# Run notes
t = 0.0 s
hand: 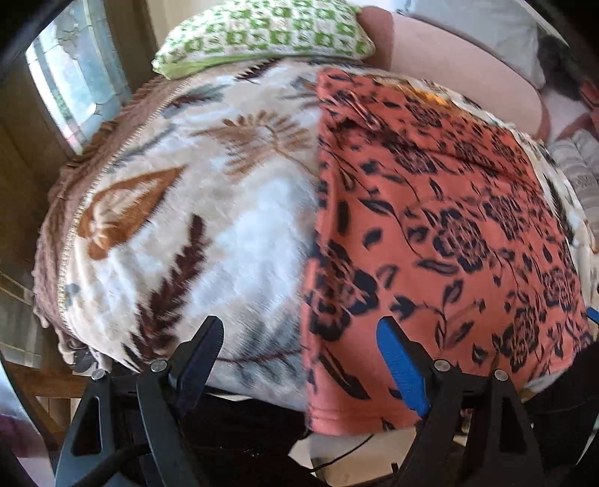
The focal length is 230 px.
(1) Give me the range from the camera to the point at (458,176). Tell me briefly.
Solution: Depth: 23.1 cm.
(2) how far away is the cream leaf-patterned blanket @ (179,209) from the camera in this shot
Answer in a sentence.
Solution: I'd estimate 19.7 cm.
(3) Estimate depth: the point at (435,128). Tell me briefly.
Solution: Close to 27.1 cm.
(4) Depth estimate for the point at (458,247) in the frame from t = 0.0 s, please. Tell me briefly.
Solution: About 18.2 cm.
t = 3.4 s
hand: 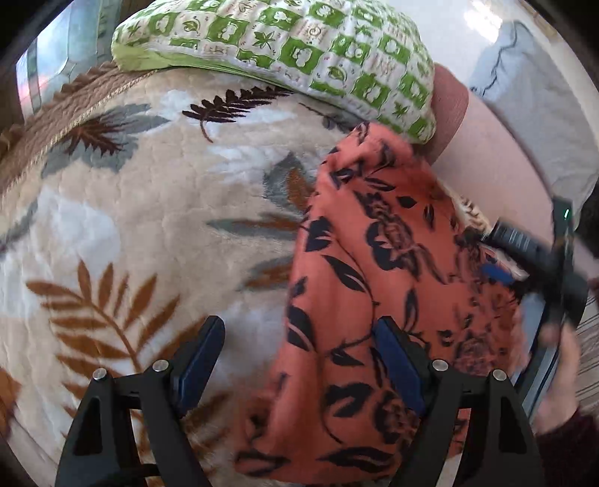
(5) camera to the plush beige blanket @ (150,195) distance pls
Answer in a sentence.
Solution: The camera is 13.9 cm from the plush beige blanket @ (150,195).
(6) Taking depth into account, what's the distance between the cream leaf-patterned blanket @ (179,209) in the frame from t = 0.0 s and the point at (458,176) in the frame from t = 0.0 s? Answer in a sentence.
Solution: That's roughly 32.8 cm.
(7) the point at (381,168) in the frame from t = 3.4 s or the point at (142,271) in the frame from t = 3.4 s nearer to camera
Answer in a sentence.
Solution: Pretty sure it's the point at (142,271) in the frame from t = 3.4 s.
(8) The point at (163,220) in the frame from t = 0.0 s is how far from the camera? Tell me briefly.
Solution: Around 19.2 cm.
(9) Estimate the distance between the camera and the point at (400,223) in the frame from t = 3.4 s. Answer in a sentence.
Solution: The camera is 17.6 cm from the point at (400,223) in the frame from t = 3.4 s.
